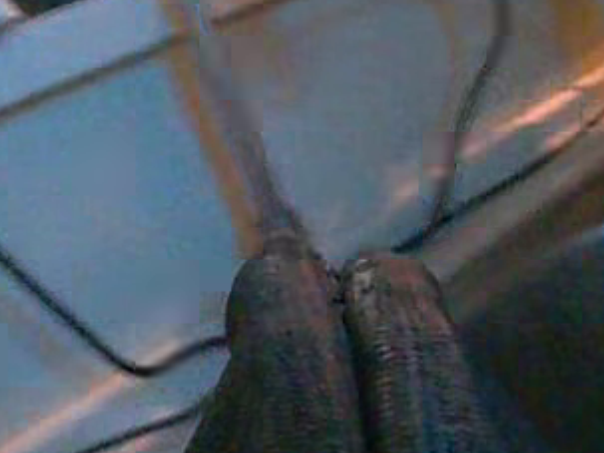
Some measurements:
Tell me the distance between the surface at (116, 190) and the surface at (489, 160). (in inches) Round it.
12 inches.
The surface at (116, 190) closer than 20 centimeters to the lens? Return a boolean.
False
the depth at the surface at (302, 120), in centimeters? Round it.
53 centimeters.
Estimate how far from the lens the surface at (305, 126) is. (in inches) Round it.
21 inches.
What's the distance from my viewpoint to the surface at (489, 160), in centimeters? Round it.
63 centimeters.
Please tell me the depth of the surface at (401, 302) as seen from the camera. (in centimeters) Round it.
8 centimeters.
